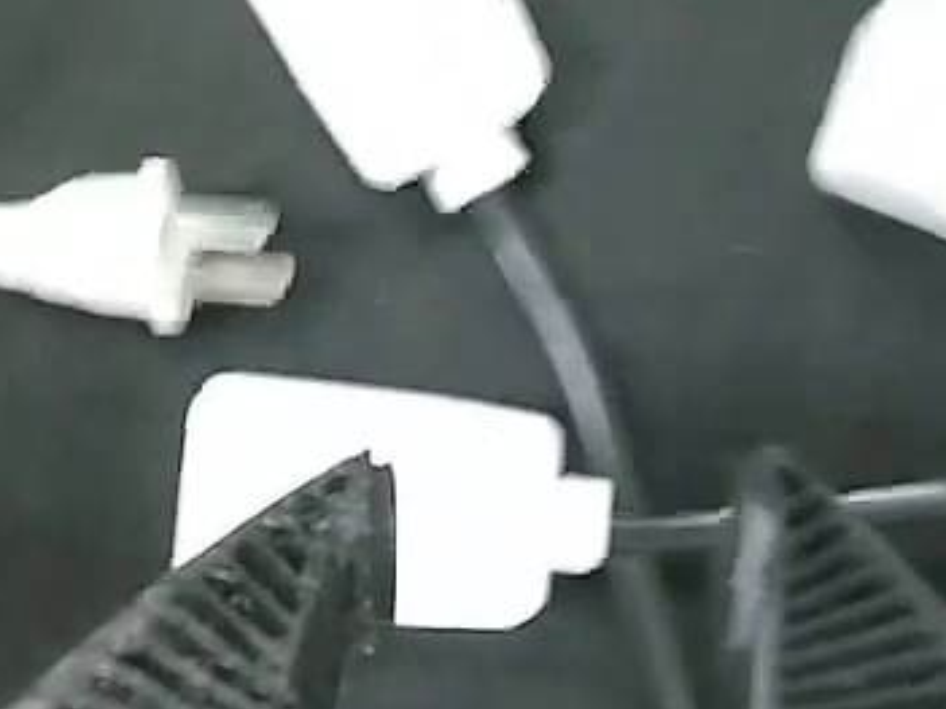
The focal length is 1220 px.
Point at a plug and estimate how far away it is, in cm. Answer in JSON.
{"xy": [106, 246], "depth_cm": 16.7}
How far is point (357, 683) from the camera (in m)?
0.182
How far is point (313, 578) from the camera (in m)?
0.110
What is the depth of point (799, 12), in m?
0.186
